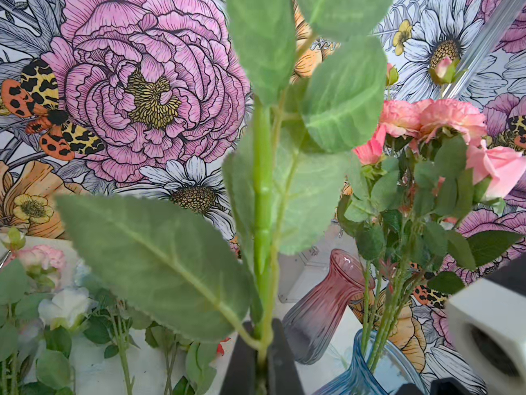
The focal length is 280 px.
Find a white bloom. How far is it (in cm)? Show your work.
Position in the image: (64, 309)
Opposite edges: (58, 292), (76, 326)
Apparent size = sqrt((76 - 58)^2 + (326 - 292)^2) = 38 px
Actual size: about 5.1 cm
Depth = focal length * actual size / apparent size = 280 * 5.1 / 38 = 37.6 cm
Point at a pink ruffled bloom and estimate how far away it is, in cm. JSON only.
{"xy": [142, 60], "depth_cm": 45.5}
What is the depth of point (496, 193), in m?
0.272
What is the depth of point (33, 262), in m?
0.392
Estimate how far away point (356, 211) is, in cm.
34.8
